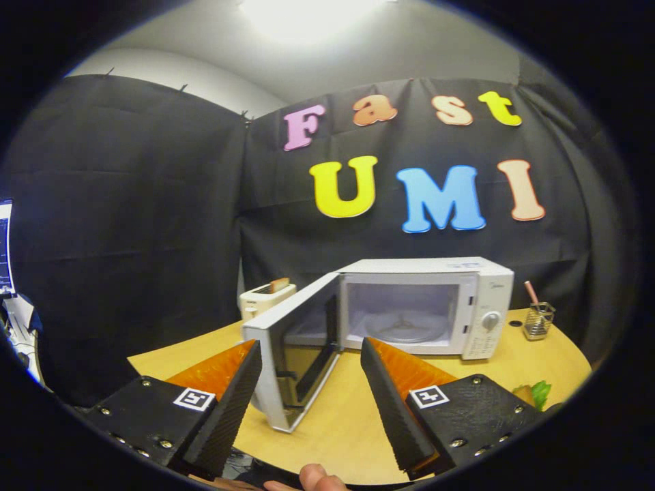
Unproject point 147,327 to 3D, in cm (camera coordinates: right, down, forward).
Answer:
(-77.3, 40.1, 66.5)

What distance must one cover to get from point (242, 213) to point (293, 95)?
6.395 feet

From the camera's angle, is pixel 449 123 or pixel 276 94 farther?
pixel 276 94

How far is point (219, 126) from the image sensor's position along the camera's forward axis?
1.021m

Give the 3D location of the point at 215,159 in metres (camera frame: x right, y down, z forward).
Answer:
(-0.594, -0.541, 1.017)

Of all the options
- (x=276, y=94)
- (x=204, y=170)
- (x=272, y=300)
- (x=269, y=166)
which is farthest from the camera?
(x=276, y=94)

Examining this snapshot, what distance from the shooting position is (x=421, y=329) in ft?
1.651

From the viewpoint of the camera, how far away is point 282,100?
1996 mm

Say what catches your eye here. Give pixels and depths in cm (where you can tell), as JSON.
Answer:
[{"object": "white microwave", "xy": [487, 286], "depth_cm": 35.3}, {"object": "cream toaster", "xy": [264, 299], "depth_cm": 61.8}, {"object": "small wire holder", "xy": [538, 320]}, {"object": "glass turntable", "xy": [404, 325]}, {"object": "food", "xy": [538, 393]}, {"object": "person", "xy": [315, 477]}]

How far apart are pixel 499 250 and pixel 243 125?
159.4 cm

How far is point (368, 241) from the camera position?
36.77 inches

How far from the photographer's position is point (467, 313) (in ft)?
1.221

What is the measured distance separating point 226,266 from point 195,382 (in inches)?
43.71

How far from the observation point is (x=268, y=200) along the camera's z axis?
3.717 ft

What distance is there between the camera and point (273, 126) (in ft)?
3.765

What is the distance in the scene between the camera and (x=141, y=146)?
2.105 feet

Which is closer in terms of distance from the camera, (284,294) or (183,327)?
(284,294)

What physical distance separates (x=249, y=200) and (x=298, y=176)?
1.073ft
